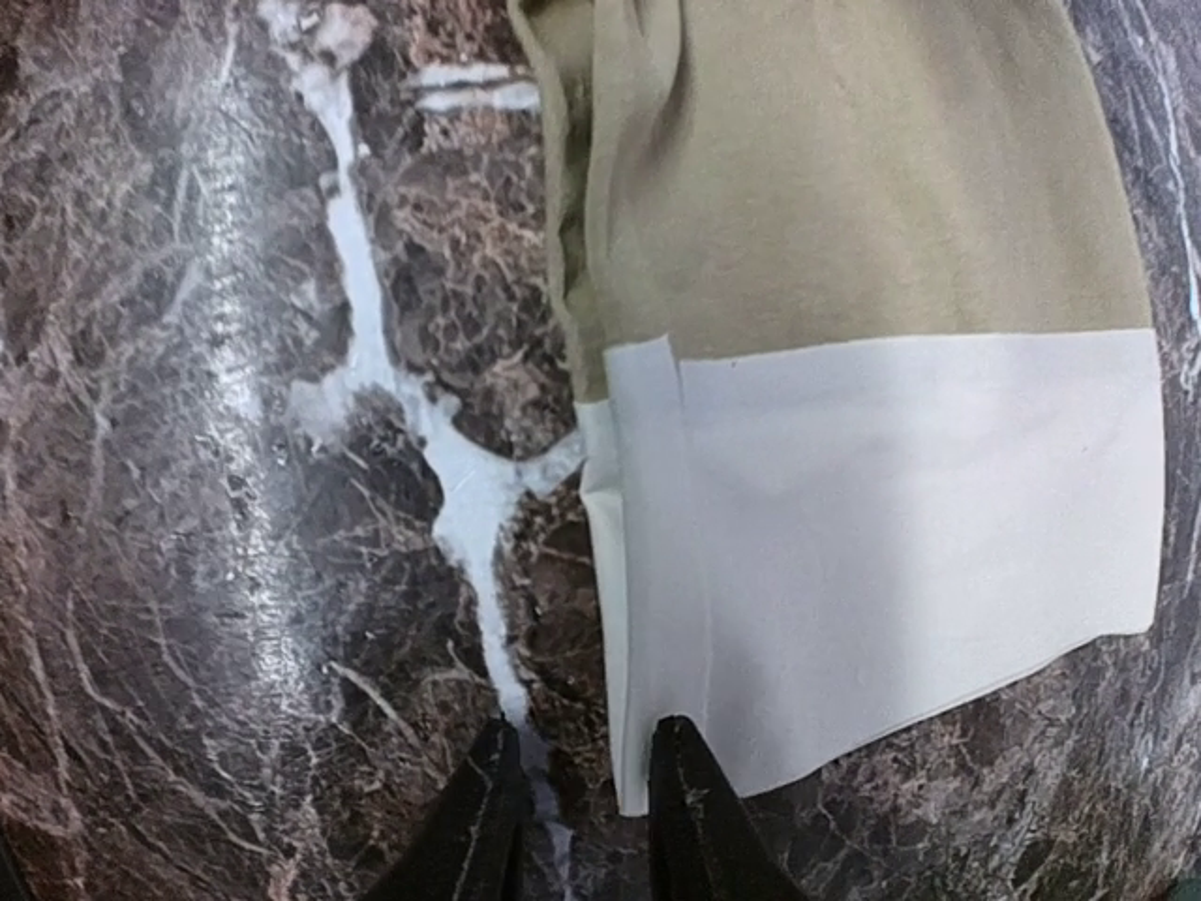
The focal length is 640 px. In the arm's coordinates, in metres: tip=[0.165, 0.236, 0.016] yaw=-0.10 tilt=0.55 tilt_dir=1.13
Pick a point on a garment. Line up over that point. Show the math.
Garment: at (849, 286)
Going straight down, the gripper lands at: (579, 765)
Error right in the picture ≈ 0.047 m
Error up in the picture ≈ 0.081 m
Picture right, in the arm's axes = (cos(yaw), sin(yaw)) = (cos(-0.10), sin(-0.10)) = (0.995, -0.100)
Picture up, in the arm's axes = (-sin(yaw), cos(yaw)) = (0.100, 0.995)
Move = error right * picture right + error up * picture up = 0.047 * (0.995, -0.100) + 0.081 * (0.100, 0.995) = (0.055, 0.076) m
Goal = tip + move = (0.165, 0.236) + (0.055, 0.076) = (0.220, 0.312) m
Distance to move = sqrt(0.055^2 + 0.076^2) = 0.094 m
Lined up before moving (within 0.02 m)? 0.094 >= 0.02, so no
